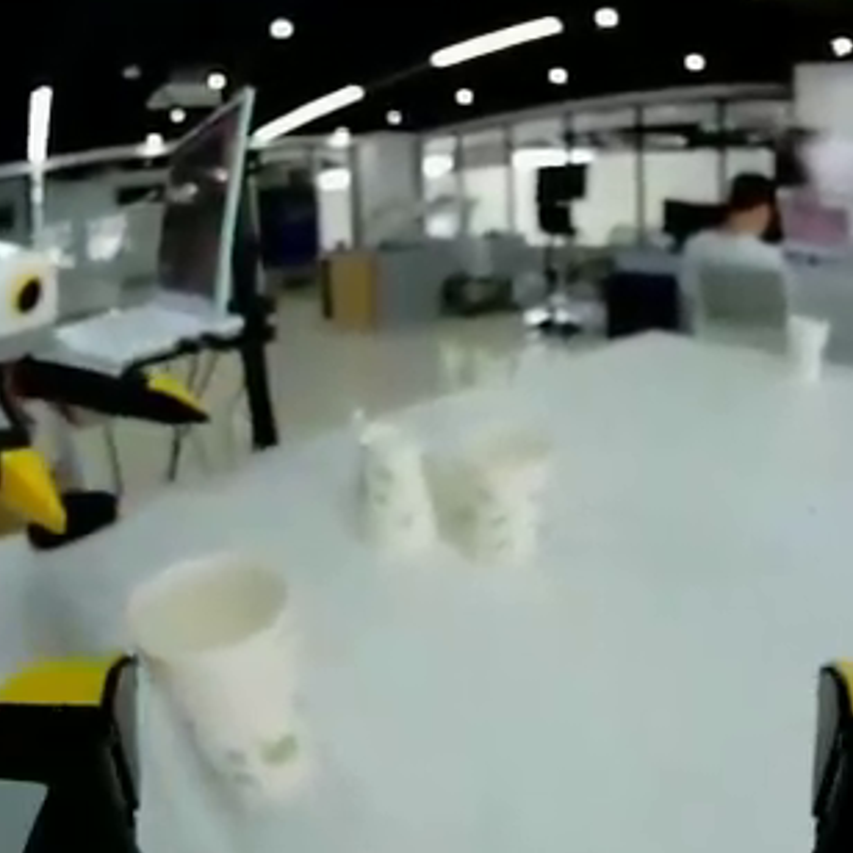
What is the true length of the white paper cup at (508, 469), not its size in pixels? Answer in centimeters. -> around 9.6 centimeters
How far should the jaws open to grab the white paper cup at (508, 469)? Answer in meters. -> I'd estimate 0.053 meters.
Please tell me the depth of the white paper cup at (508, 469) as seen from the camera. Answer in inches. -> Looks like 15.1 inches.
